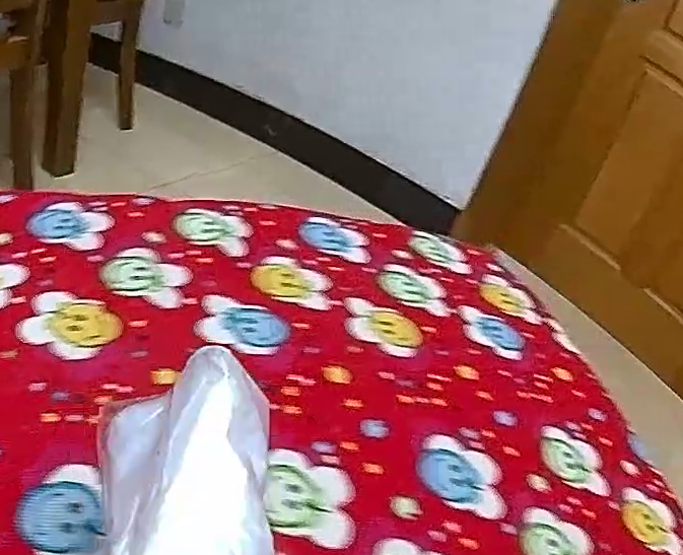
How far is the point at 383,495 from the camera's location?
212 mm

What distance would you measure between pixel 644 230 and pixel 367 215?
805 millimetres

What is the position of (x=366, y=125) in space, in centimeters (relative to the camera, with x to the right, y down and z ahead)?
(8.6, -43.8, 176.5)

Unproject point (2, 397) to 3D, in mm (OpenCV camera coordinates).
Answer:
(-113, 37, 185)

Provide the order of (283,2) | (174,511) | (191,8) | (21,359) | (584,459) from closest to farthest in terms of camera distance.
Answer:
(174,511) → (21,359) → (584,459) → (283,2) → (191,8)

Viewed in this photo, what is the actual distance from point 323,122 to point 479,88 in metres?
0.49

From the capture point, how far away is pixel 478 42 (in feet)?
5.00

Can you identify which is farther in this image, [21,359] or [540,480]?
[540,480]

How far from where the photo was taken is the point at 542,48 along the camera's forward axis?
143.3 cm

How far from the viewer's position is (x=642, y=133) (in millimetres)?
1572

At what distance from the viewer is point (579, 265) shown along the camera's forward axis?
1.77m

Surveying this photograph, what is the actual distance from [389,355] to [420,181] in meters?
1.51

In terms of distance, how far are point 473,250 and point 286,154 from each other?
1.56 meters

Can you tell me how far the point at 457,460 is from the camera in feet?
0.79

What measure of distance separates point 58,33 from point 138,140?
1.692ft

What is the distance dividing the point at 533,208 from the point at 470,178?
268mm

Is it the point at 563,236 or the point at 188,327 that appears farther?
the point at 563,236

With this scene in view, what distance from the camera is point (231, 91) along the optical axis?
192.6 cm

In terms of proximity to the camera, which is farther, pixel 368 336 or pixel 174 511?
pixel 368 336

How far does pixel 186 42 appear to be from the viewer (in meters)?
1.96

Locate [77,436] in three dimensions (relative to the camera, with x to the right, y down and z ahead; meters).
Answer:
(-0.085, 0.050, 0.184)

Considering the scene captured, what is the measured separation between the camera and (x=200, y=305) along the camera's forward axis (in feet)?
0.86

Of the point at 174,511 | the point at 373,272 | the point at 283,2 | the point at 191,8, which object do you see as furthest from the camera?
the point at 191,8
